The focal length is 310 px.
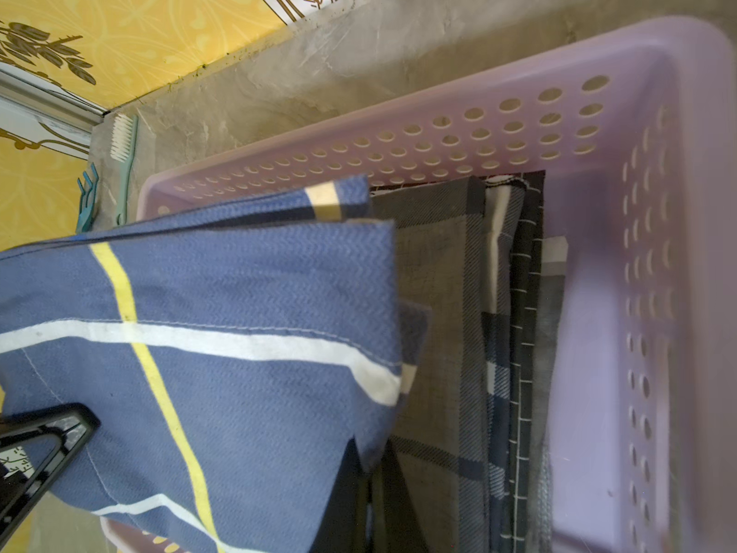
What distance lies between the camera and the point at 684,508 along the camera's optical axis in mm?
90

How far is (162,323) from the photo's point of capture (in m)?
0.121

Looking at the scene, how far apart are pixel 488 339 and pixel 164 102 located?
0.497 metres

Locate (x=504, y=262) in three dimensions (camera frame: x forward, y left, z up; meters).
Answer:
(0.147, -0.063, 0.006)

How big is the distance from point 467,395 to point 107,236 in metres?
0.161

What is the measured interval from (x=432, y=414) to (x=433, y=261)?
7.0cm

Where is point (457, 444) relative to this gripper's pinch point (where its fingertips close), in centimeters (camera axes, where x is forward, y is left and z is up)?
(4.7, -4.2, -2.0)

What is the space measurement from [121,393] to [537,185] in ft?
0.732

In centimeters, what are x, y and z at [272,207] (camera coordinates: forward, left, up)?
(8.6, 2.7, 1.8)

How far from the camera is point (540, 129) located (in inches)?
5.78

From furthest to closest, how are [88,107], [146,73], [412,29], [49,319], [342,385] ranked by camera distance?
1. [88,107]
2. [146,73]
3. [412,29]
4. [49,319]
5. [342,385]

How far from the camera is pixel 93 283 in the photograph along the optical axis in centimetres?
12.6

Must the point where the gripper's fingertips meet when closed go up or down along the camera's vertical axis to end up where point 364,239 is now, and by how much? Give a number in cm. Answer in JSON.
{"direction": "up", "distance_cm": 5.9}

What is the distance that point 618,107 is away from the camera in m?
0.128

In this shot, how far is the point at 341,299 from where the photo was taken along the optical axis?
0.084 meters

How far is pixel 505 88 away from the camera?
0.128 metres

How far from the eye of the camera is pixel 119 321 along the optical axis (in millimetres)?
130

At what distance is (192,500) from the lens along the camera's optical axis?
14.3cm

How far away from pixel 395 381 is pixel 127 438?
15.6cm

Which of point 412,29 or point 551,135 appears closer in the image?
point 551,135

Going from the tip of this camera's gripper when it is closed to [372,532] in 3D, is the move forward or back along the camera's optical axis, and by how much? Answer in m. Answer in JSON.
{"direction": "back", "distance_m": 0.027}

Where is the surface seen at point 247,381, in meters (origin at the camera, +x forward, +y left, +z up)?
(0.108, 0.042, -0.034)

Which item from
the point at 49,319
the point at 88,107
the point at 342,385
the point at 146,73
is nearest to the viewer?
the point at 342,385

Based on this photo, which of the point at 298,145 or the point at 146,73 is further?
the point at 146,73

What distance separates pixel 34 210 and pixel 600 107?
0.790 metres

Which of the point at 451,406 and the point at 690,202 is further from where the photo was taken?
the point at 451,406

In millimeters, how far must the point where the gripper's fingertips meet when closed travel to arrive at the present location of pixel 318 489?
26
